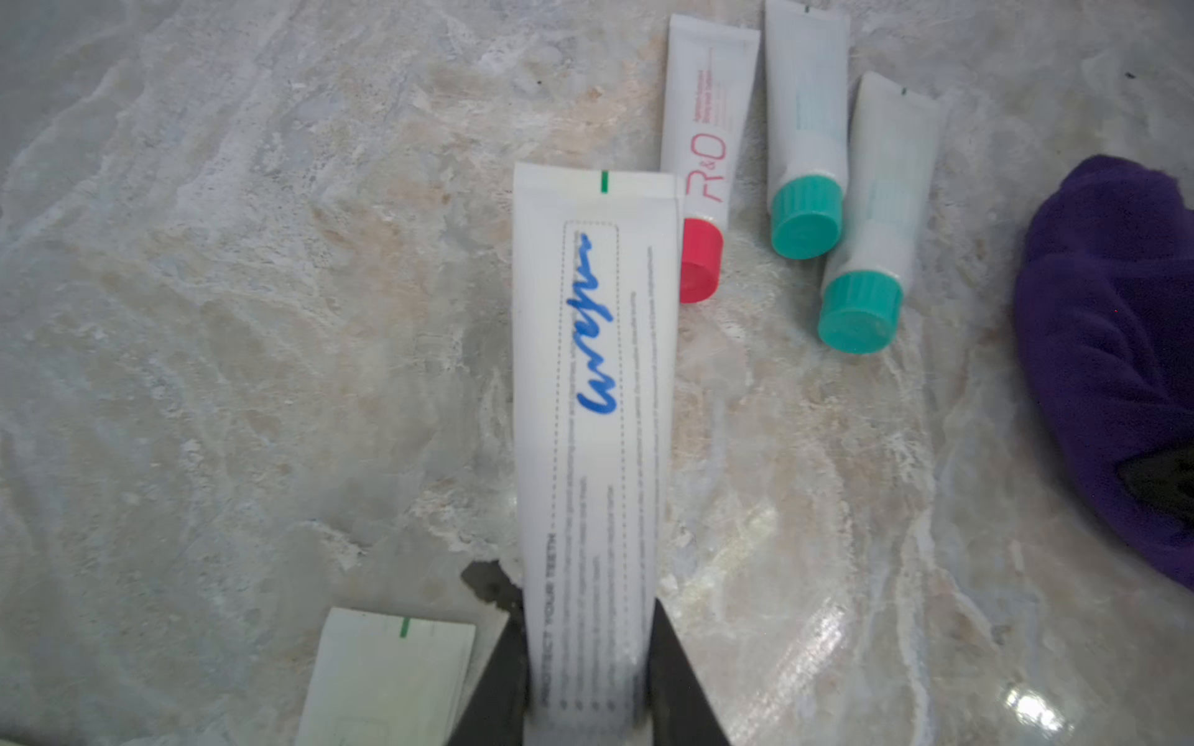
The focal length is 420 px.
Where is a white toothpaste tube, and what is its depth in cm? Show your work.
Position in the image: (591, 452)
Edges: (515, 449), (669, 452)
Apparent size = √((669 - 515)² + (452 - 449)²) = 154 px
Physical size ≈ 3.2 cm
Distance = focal length × physical size / apparent size = 420 × 3.2 / 154 = 8.7 cm
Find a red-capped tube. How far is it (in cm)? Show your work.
Position in the image: (709, 129)
Edges: (661, 155), (737, 167)
Apparent size = √((737 - 661)² + (167 - 155)²) = 77 px
Physical size ≈ 3.4 cm
Distance = focal length × physical size / apparent size = 420 × 3.4 / 77 = 18.5 cm
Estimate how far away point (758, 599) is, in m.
0.153
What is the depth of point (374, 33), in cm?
20.6
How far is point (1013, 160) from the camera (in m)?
0.213
